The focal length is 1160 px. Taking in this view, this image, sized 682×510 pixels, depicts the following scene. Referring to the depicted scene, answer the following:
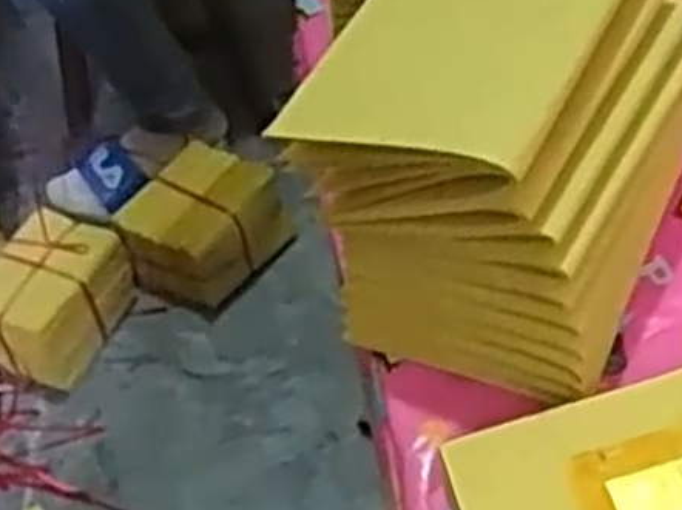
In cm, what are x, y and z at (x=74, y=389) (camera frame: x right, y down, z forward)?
(-31.8, 16.3, 146.2)

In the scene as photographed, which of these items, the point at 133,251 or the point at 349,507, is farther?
the point at 133,251

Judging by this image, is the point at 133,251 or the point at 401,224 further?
the point at 133,251

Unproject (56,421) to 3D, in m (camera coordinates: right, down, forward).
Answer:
(-0.331, 0.197, 1.425)

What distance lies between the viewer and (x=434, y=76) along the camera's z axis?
1.791 ft

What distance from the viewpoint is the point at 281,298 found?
1491 mm

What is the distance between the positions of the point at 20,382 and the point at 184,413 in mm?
200

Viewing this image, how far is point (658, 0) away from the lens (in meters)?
0.51

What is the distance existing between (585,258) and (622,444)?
78 millimetres

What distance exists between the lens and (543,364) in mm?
484

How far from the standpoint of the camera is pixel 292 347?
56.65 inches

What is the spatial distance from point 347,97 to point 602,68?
0.13 metres

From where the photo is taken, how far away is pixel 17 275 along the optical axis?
1420 millimetres

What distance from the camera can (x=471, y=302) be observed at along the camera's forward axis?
487 millimetres

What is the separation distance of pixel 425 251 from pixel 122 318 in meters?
1.04

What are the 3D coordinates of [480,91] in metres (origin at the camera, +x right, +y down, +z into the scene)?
(0.067, -0.079, 0.552)

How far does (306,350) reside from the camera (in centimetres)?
143.5

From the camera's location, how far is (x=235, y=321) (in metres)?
1.48

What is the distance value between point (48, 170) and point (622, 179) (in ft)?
4.32

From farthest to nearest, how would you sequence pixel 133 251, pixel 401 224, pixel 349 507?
1. pixel 133 251
2. pixel 349 507
3. pixel 401 224

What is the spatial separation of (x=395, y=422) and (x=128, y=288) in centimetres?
98.4

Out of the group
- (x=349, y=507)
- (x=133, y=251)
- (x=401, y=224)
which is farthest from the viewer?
(x=133, y=251)
